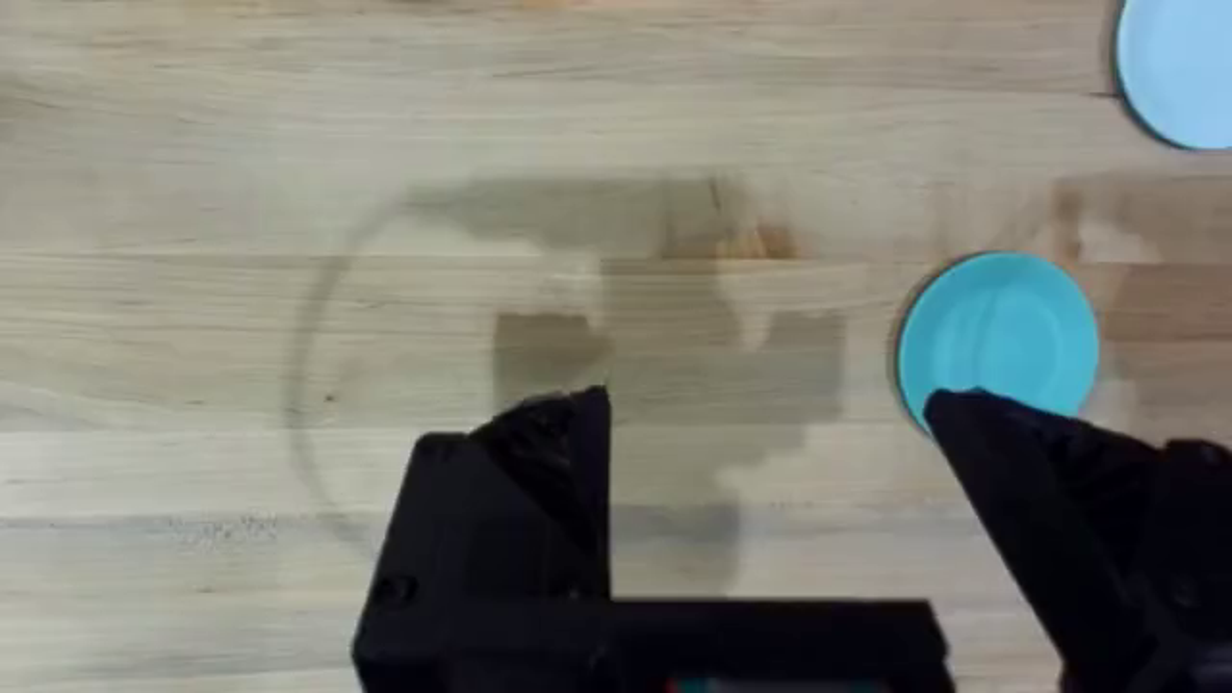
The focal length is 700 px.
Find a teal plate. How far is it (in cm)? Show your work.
Location: (998, 337)
Endpoints: (894, 351), (1096, 324)
Size in the image = sqrt((1096 - 894)^2 + (351 - 324)^2) = 204 px
Actual size: about 11.6 cm
Depth = focal length * actual size / size in the image = 700 * 11.6 / 204 = 39.8 cm
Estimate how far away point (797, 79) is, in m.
0.372
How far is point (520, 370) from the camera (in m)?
0.380
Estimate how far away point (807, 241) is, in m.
0.383
